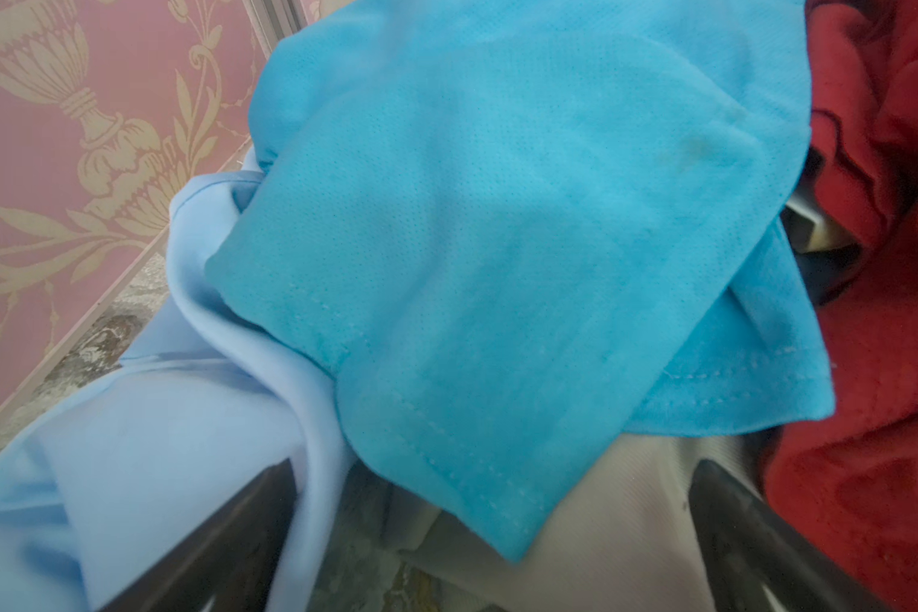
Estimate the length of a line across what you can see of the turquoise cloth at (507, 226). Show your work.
Physical span: about 15.3 cm
Opposite edges: (231, 232), (773, 222)
Apparent span = sqrt((773 - 231)^2 + (232 - 222)^2) = 542 px
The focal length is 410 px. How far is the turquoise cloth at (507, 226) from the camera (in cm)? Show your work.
Distance from the camera = focal length * physical span / apparent span = 410 * 15.3 / 542 = 11.6 cm
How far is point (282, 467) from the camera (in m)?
0.091
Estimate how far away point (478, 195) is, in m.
0.104
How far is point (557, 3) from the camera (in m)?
0.124
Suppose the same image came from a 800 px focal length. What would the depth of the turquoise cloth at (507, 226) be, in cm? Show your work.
Distance from the camera = focal length * physical span / apparent span = 800 * 15.3 / 542 = 22.6 cm
